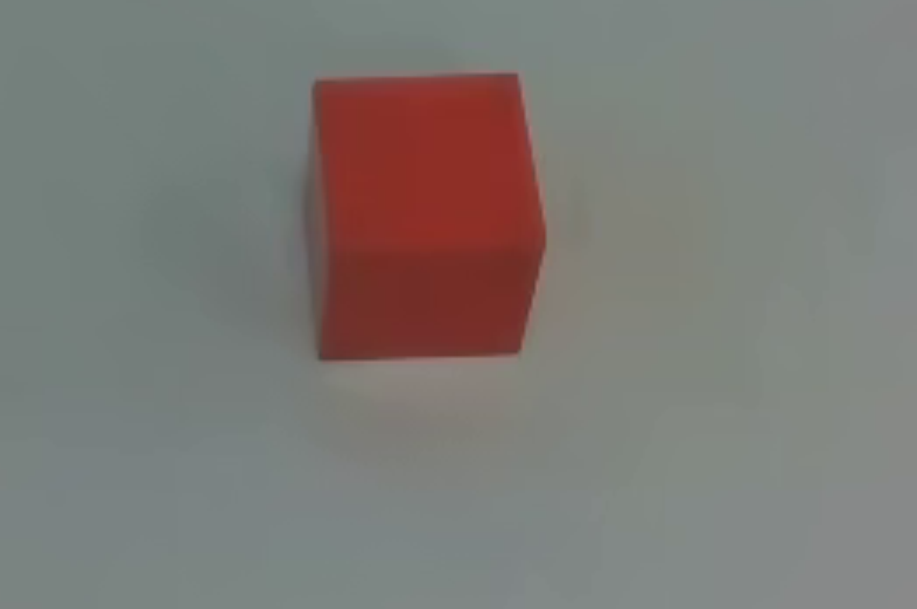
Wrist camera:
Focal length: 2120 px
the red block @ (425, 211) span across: 42mm.
